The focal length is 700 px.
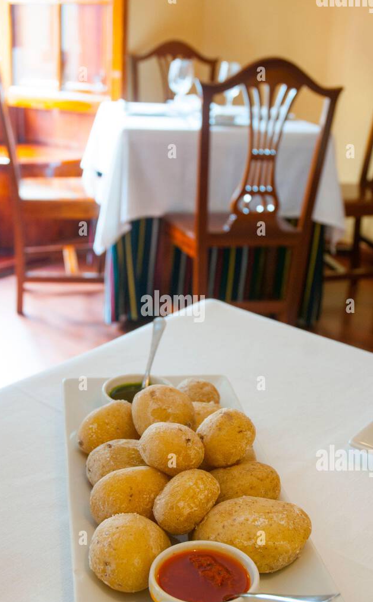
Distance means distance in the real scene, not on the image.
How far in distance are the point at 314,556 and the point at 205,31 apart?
3.99 meters

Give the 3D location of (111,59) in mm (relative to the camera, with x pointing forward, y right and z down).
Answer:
(3539, -371, -1199)

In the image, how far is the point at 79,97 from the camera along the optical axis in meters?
3.55

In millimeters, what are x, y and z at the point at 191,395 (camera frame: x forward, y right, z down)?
(808, 6, 109)

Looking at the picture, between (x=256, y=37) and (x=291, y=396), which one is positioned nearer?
(x=291, y=396)

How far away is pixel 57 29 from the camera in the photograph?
3479 millimetres

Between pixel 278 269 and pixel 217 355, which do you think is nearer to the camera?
pixel 217 355

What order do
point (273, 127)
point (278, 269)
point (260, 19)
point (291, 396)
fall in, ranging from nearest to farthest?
point (291, 396), point (273, 127), point (278, 269), point (260, 19)

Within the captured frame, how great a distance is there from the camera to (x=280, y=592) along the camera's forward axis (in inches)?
21.9

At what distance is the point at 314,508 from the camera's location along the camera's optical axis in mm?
714

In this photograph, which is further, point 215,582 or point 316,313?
point 316,313

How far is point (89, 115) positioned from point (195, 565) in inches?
131

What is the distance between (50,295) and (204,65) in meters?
1.82

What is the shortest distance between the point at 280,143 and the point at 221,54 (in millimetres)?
1829

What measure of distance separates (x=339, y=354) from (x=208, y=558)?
583mm

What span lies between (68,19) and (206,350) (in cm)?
290

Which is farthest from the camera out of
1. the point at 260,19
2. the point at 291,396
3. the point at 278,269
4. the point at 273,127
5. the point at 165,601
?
the point at 260,19

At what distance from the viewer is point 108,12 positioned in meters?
3.52

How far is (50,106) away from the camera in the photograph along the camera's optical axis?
11.8 feet

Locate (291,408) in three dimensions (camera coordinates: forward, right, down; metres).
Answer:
(0.92, 0.14, 0.14)

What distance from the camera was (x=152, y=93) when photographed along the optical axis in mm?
3929

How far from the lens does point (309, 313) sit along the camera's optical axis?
2.88 metres

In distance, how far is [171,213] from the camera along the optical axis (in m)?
2.61
